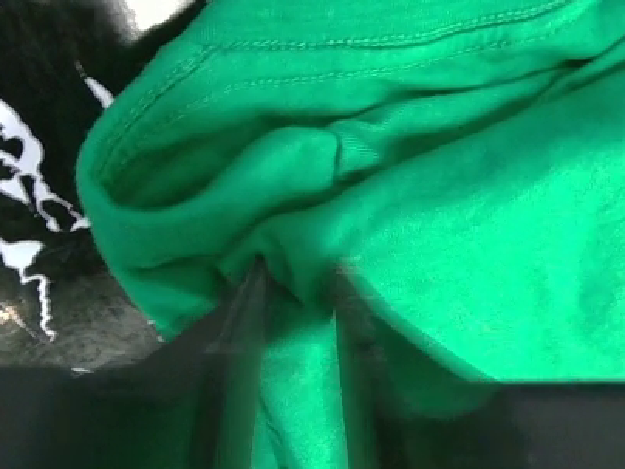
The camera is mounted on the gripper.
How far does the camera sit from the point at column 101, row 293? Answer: 14.5 centimeters
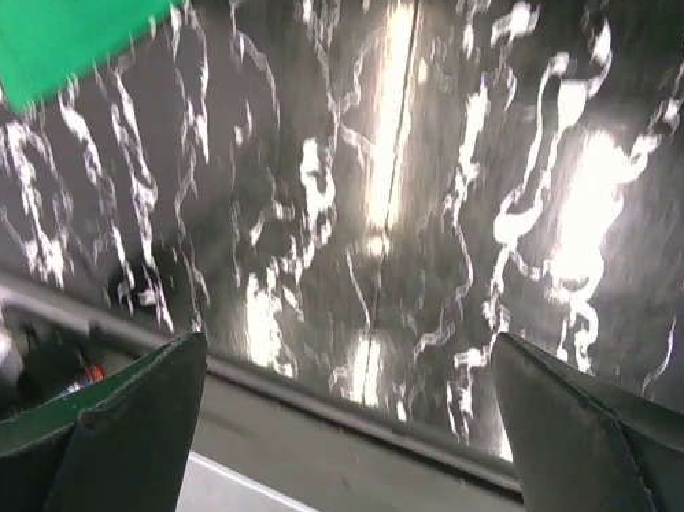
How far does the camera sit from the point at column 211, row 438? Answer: 54.2 centimeters
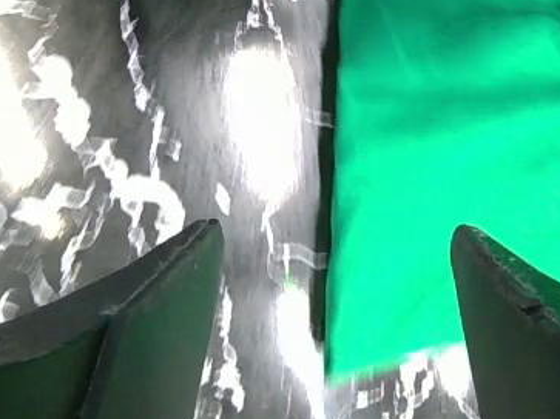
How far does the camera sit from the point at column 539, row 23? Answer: 20.2 centimeters
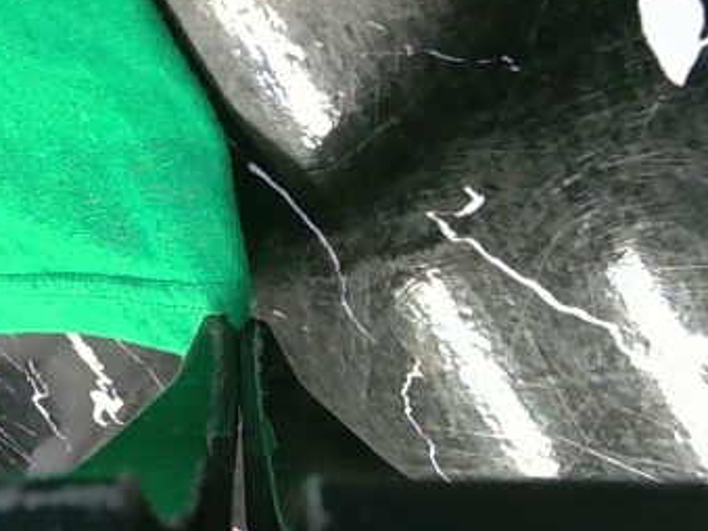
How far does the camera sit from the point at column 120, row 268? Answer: 16.8 centimeters
